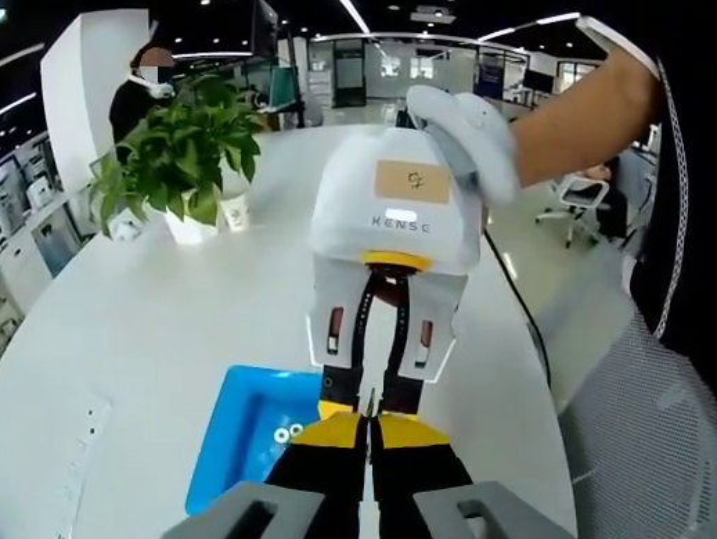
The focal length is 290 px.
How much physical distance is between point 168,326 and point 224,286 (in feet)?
0.394

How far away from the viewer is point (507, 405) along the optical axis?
26.9 centimetres

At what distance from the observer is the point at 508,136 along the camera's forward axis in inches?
3.66

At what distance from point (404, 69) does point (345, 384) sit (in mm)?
6277

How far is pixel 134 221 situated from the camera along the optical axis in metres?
0.721

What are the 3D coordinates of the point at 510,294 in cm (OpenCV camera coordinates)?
(23.3, 3.6, 40.7)

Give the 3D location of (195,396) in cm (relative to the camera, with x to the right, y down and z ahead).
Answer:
(-20.0, 15.3, 29.3)

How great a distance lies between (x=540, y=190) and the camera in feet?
8.591

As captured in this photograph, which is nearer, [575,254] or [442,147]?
[442,147]

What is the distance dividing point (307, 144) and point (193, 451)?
3.937 feet

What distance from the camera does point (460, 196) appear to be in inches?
3.82

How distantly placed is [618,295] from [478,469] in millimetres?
246

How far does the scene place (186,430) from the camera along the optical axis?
0.839ft

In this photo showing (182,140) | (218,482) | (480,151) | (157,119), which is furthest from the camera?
(157,119)

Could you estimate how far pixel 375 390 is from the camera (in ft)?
0.991

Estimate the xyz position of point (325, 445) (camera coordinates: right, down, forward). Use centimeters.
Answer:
(-1.0, 5.4, 7.9)

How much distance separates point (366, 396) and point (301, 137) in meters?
1.326

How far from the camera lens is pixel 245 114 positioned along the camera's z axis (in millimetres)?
491

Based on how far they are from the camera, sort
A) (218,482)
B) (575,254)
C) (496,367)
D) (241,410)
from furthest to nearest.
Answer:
(575,254) > (496,367) > (241,410) > (218,482)

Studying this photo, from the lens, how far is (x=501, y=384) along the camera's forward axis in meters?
0.290

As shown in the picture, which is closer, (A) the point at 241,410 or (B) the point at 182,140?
(A) the point at 241,410

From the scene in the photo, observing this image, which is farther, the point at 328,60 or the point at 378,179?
the point at 328,60

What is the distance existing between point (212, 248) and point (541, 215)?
7.661 feet
